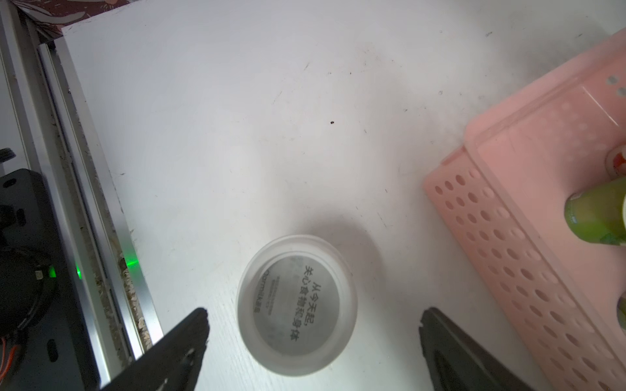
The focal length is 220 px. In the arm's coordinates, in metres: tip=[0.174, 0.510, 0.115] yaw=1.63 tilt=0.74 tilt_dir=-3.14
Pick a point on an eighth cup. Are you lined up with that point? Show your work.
Eighth cup: pixel (297, 304)
Going straight down, the gripper lands at: (311, 306)
Gap right in the image ~ -0.008 m
Gap up in the image ~ 0.000 m
Image right, in the arm's axes = (cos(yaw), sin(yaw)) = (cos(1.63), sin(1.63)) = (-0.059, 0.998)
Image up, in the arm's axes = (-sin(yaw), cos(yaw)) = (-0.998, -0.059)
Move = gap right * image right + gap up * image up = -0.008 * (-0.059, 0.998) + 0.000 * (-0.998, -0.059) = (0.000, -0.008) m
New position = tip + move = (0.174, 0.510) + (0.000, -0.008) = (0.174, 0.502) m
Distance to move = sqrt(0.000**2 + (-0.008)**2) = 0.008 m
Lined up (within 0.02 m)? 0.008 < 0.02, so yes
